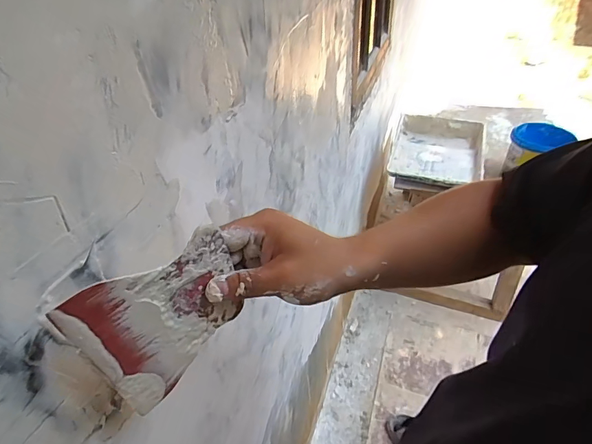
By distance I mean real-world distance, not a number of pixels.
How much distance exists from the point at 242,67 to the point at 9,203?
270 millimetres

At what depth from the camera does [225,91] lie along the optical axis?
36.9 cm

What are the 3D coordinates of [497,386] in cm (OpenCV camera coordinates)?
(16.7, 13.8, 34.0)

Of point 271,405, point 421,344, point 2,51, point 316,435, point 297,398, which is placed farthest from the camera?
point 421,344

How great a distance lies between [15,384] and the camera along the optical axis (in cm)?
20.1

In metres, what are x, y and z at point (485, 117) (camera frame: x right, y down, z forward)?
(0.747, -0.418, 1.614)

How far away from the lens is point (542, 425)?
1.047 feet

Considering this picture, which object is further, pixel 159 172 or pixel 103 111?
pixel 159 172

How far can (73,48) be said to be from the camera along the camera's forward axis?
0.203 metres

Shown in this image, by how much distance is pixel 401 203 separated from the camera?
2.019 m

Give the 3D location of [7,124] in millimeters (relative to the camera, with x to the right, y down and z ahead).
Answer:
(-136, -46, 174)

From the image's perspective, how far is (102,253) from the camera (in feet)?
0.810

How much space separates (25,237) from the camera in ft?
0.632

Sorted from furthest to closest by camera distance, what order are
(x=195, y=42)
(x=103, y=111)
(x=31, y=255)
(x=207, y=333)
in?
(x=195, y=42), (x=207, y=333), (x=103, y=111), (x=31, y=255)

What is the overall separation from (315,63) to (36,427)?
603mm

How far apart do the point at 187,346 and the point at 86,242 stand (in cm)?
9.7

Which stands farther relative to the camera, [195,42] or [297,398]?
[297,398]

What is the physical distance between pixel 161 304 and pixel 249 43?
11.23 inches

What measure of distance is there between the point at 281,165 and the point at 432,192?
0.845 metres

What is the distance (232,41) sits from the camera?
0.365 metres

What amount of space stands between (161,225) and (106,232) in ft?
0.196

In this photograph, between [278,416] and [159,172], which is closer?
[159,172]

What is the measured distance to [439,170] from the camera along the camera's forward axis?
1.290 meters
